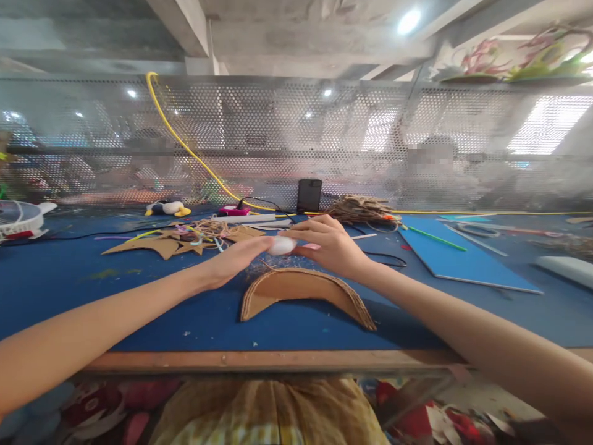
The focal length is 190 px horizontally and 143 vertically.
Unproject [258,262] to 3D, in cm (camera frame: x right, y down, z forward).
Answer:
(-7.9, 10.9, 38.8)

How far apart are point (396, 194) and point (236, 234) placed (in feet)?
2.37

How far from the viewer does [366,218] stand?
0.63 metres

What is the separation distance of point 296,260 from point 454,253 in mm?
367

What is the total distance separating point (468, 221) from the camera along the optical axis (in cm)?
78.1

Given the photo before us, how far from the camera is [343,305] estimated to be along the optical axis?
30.1 centimetres

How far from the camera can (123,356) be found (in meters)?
0.19

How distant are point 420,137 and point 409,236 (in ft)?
1.31

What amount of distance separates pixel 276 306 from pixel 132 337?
7.28 inches

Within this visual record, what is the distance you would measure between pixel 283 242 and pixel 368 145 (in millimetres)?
572

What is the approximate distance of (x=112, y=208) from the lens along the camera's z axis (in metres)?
0.60

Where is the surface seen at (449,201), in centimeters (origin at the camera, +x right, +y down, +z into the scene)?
(66.9, -12.2, 100.3)

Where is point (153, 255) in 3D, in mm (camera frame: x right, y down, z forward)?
(-308, 95, 374)

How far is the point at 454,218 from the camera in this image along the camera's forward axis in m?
0.80

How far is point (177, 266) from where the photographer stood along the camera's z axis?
1.148ft

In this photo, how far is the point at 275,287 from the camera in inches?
12.40

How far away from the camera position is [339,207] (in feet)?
2.21

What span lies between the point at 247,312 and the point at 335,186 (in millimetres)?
600
